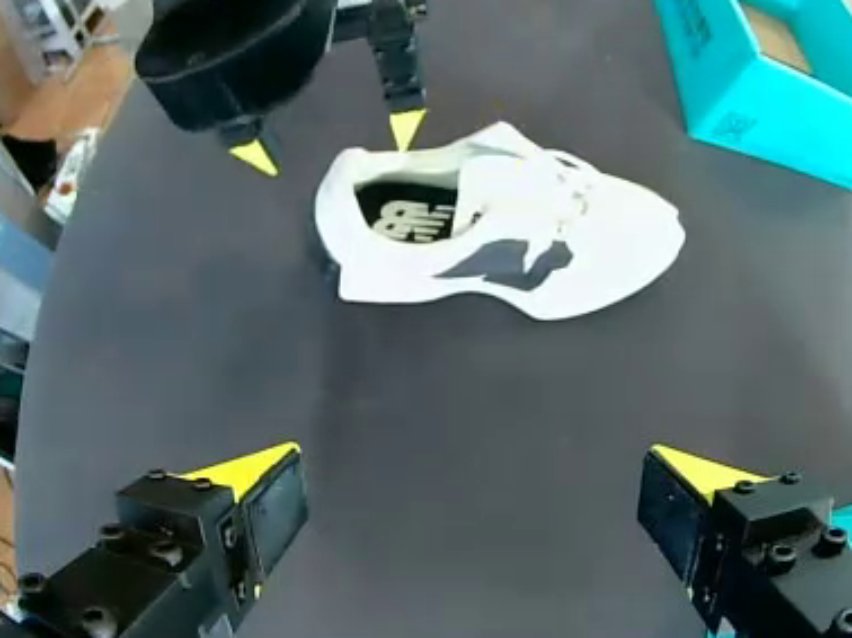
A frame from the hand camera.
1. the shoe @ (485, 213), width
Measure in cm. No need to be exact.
12
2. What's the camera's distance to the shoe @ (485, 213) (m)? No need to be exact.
0.29
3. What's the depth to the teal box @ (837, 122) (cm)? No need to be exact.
39
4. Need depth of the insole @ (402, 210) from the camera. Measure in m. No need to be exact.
0.35
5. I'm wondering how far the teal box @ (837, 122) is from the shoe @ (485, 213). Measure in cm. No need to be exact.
43
